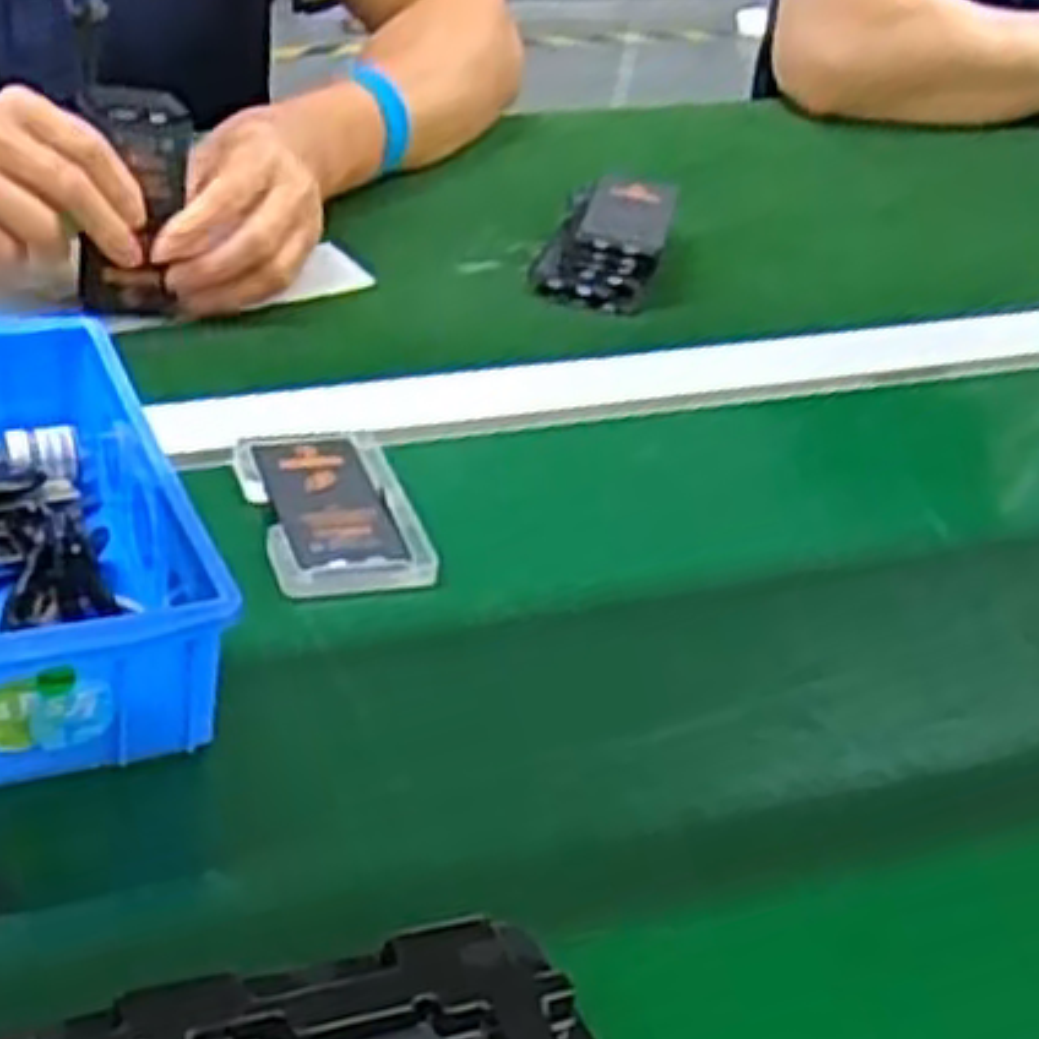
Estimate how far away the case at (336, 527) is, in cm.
62.1
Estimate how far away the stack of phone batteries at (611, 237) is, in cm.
79.8
